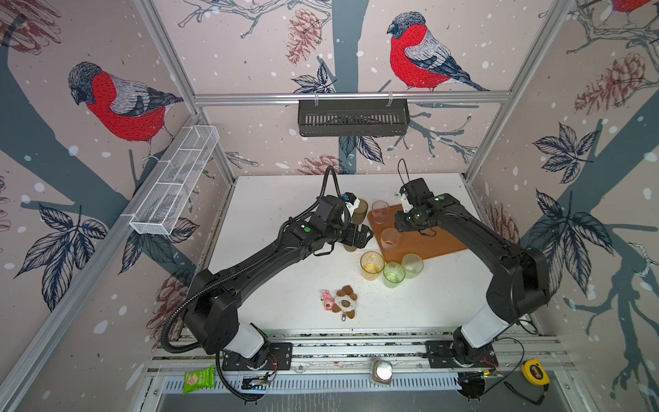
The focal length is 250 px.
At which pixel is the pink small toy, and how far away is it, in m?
(327, 300), 0.818 m
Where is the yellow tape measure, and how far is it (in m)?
(532, 370), 0.698 m
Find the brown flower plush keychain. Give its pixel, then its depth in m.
(345, 301), 0.820 m
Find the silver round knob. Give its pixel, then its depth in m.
(382, 370), 0.629 m
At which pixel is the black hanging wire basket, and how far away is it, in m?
(389, 116), 0.954 m
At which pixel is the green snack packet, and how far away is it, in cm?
(197, 380), 69.2 cm
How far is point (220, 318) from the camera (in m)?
0.410
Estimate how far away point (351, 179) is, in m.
1.232
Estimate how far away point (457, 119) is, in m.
1.040
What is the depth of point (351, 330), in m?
0.813
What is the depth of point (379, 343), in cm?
77.8
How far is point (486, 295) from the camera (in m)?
0.508
